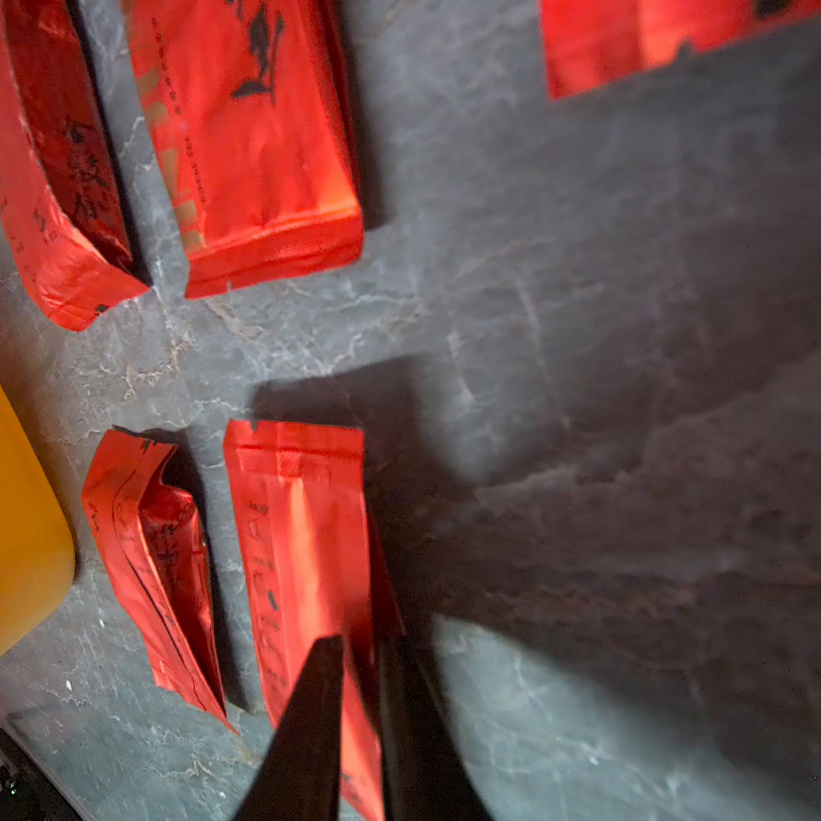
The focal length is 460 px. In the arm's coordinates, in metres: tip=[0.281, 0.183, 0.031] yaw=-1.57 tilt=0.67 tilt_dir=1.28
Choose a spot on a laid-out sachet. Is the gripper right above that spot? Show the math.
Laid-out sachet: at (294, 533)
Spot straight below the gripper: (364, 659)
Gap right in the picture ≈ -0.022 m
Gap up in the picture ≈ 0.019 m
Picture right, in the arm's axes = (cos(yaw), sin(yaw)) = (cos(-1.57), sin(-1.57)) = (0.001, -1.000)
Picture up, in the arm's axes = (-sin(yaw), cos(yaw)) = (1.000, 0.001)
Move = gap right × picture right + gap up × picture up = -0.022 × (0.001, -1.000) + 0.019 × (1.000, 0.001) = (0.019, 0.022) m
Goal = tip + move = (0.281, 0.183) + (0.019, 0.022) = (0.300, 0.205) m
Length of the move = √(0.019² + 0.022²) = 0.029 m
Lined up (within 0.02 m)? 0.029 ≥ 0.02, so no
